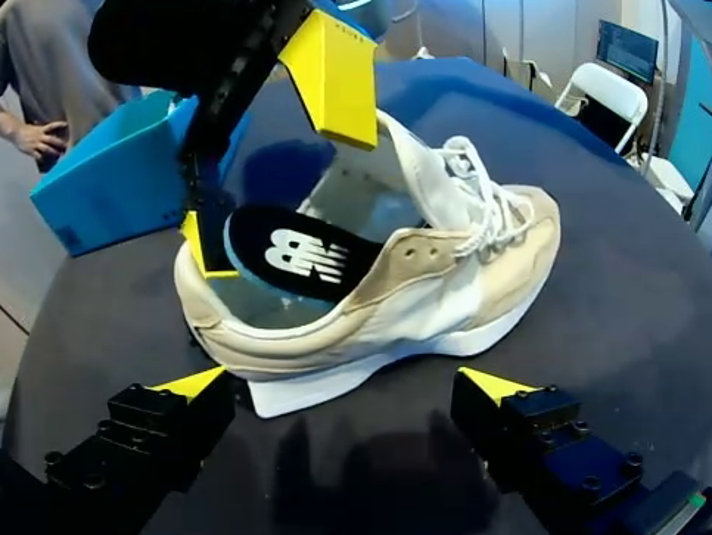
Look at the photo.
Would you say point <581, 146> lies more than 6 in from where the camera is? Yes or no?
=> yes
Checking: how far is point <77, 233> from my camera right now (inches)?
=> Somewhere near 13.1 in.
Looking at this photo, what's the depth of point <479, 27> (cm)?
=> It's about 150.9 cm away.
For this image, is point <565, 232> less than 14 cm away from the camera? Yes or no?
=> no
